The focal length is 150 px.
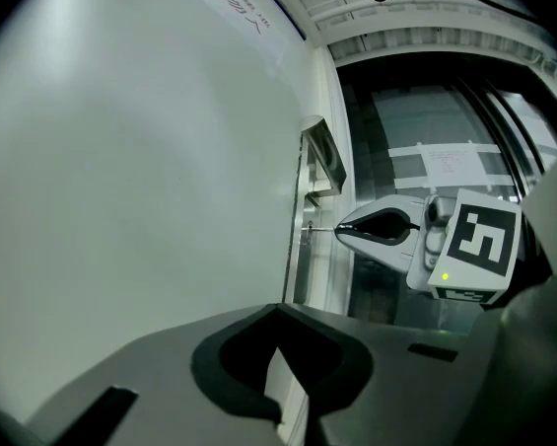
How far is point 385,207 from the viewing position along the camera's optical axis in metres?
0.167

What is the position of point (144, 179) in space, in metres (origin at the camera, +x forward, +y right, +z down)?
(0.070, -0.080, -0.028)

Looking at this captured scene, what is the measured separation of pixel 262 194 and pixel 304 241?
0.096 metres

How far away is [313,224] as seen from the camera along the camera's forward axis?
239 mm

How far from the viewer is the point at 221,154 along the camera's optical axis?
0.388 feet

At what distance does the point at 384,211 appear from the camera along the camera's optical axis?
0.542 ft

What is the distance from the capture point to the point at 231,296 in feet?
0.394

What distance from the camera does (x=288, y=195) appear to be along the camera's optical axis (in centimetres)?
20.9

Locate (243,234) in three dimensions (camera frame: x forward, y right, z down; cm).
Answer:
(13.9, -3.3, 1.1)

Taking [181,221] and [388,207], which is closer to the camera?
[181,221]

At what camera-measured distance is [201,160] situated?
103mm

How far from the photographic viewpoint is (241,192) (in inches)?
5.40

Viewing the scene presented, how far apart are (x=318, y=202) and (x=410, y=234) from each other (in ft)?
0.485

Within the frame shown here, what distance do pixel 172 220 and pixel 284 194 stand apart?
0.474ft

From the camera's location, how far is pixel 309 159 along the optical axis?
239 millimetres

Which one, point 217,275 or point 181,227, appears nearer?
point 181,227

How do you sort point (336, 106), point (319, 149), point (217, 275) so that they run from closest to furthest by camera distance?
point (217, 275), point (319, 149), point (336, 106)

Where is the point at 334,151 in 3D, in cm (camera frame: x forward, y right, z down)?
(15.5, 6.3, -8.1)

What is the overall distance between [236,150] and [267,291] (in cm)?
15.5

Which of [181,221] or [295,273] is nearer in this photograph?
[181,221]

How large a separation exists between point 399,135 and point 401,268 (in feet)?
2.735

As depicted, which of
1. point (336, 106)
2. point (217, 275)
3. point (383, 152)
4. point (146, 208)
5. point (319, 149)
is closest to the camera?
point (146, 208)
